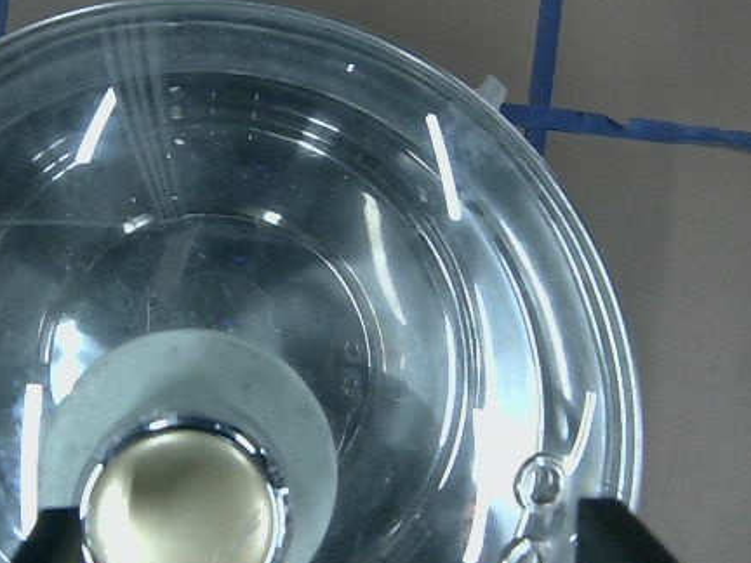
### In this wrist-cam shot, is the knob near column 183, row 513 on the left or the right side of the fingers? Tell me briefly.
Horizontally, the knob near column 183, row 513 is offset from the gripper to the left.

